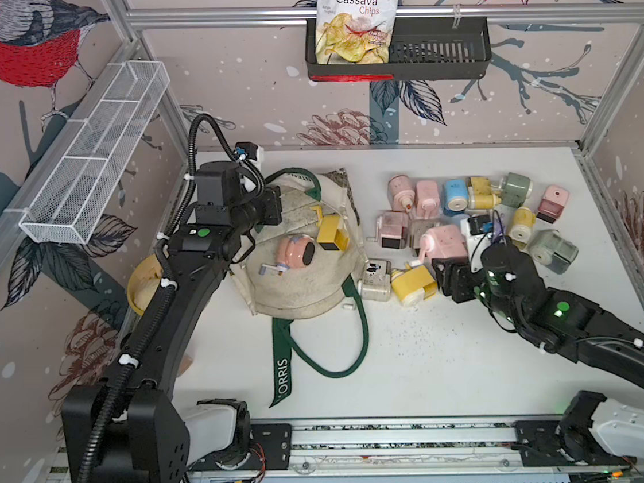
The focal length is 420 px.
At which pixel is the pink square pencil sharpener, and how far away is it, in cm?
(553, 201), 102.4 cm
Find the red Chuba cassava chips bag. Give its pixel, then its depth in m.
(355, 25), 0.878 m
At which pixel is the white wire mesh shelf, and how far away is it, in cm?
(109, 130), 84.1 cm
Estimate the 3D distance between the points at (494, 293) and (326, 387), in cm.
41.0
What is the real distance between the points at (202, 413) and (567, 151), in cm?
112.3
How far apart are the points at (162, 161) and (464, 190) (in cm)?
81.9
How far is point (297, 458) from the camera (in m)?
0.737
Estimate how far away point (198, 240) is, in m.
0.565
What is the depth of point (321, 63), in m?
0.905
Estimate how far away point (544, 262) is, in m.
0.965
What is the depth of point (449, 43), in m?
0.962
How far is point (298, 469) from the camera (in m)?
0.727
